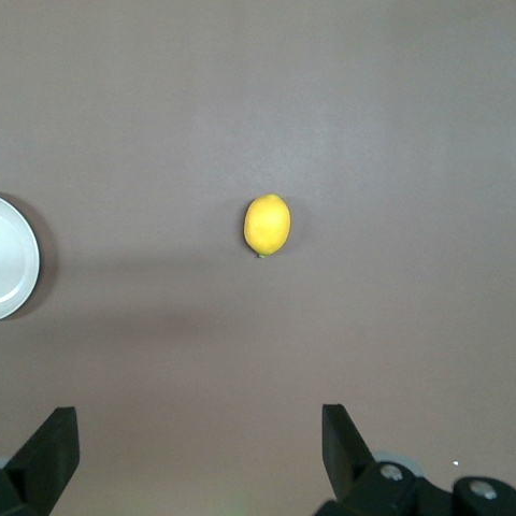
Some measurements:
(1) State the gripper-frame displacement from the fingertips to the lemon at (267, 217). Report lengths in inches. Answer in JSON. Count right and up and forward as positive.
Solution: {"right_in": 2.7, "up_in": 2.7, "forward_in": 16.3}
